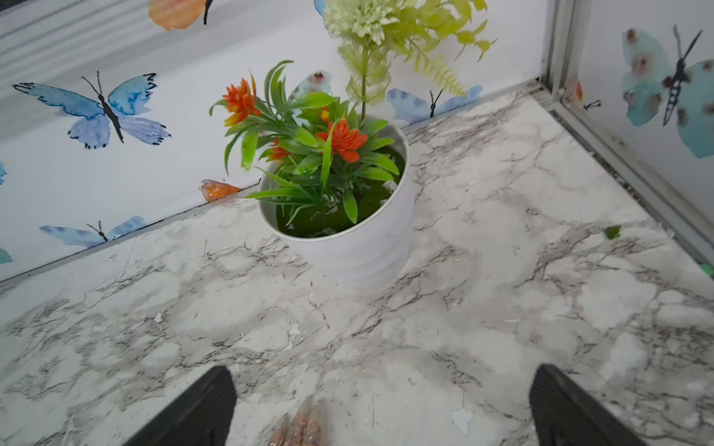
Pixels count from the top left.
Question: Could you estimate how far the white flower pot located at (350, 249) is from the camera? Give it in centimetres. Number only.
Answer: 23

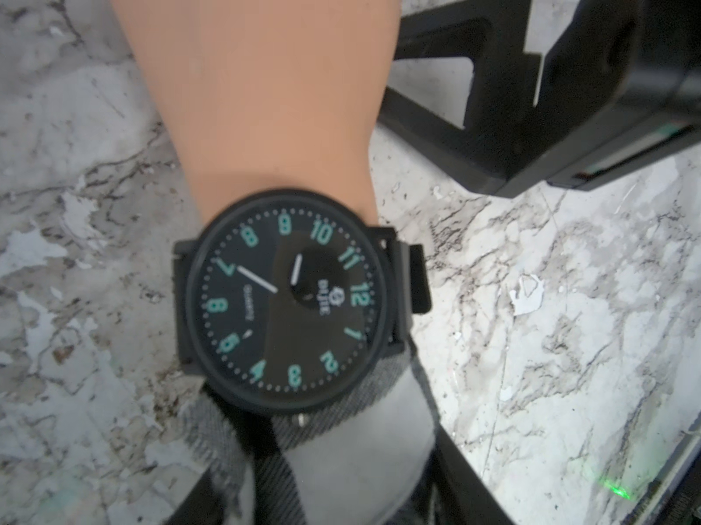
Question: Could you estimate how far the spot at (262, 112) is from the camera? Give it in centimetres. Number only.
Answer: 7

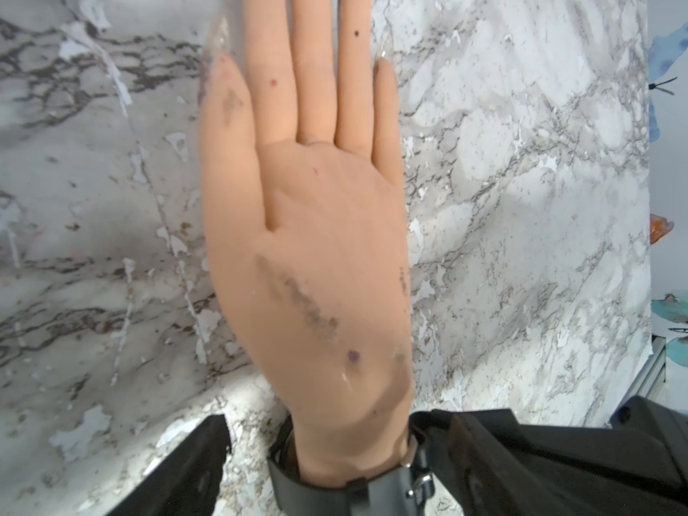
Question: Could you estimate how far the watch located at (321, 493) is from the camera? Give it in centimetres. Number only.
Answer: 10

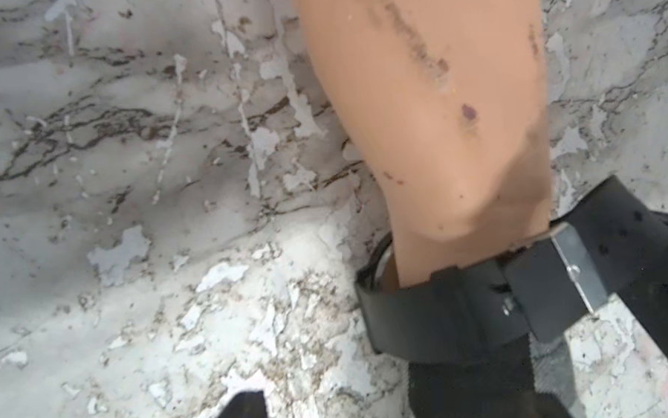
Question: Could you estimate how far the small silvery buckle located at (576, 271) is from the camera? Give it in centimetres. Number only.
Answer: 12

